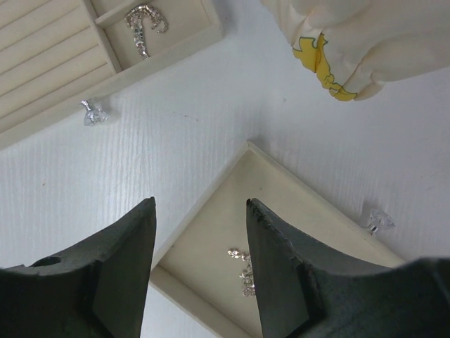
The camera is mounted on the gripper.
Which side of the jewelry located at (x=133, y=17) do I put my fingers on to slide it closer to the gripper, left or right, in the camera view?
Left.
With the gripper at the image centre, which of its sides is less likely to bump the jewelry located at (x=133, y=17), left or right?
Right.
